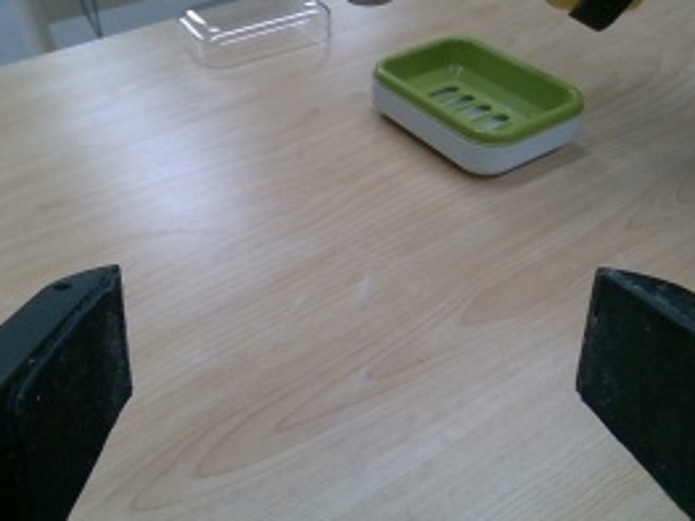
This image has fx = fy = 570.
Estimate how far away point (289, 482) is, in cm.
23.7
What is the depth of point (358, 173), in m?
0.388
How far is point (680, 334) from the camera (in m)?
0.077
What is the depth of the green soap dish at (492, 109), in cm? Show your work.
Physical span ≈ 13.9 cm
Opposite edges: (383, 59), (558, 147)
Apparent span = sqrt((558 - 383)^2 + (147 - 59)^2) = 196 px
Depth = focal length * physical span / apparent span = 570 * 13.9 / 196 = 40.4 cm
